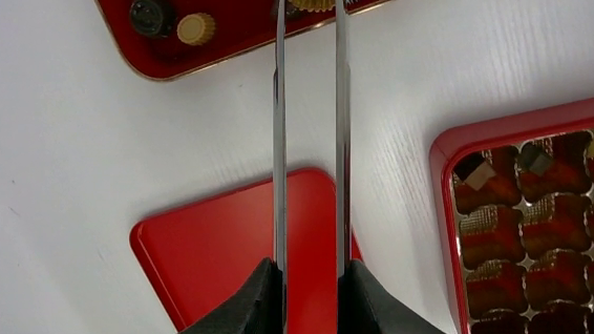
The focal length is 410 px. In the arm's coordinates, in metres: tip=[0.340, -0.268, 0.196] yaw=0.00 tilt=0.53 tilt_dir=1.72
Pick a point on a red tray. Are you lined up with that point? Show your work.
Red tray: at (197, 250)
Going straight down, the gripper lands at: (333, 161)
Error right in the picture ≈ -0.118 m
Error up in the picture ≈ -0.081 m
Picture right, in the arm's axes = (cos(yaw), sin(yaw)) = (cos(0.00), sin(0.00)) = (1.000, 0.000)
Picture up, in the arm's axes = (-sin(yaw), cos(yaw)) = (0.000, 1.000)
Move = error right × picture right + error up × picture up = -0.118 × (1.000, 0.000) + (-0.081) × (0.000, 1.000) = (-0.118, -0.081) m
New position = tip + move = (0.340, -0.268) + (-0.118, -0.081) = (0.222, -0.349) m
Distance to move = √((-0.118)² + (-0.081)²) = 0.143 m
Lined up (within 0.02 m)? 0.143 ≥ 0.02, so no
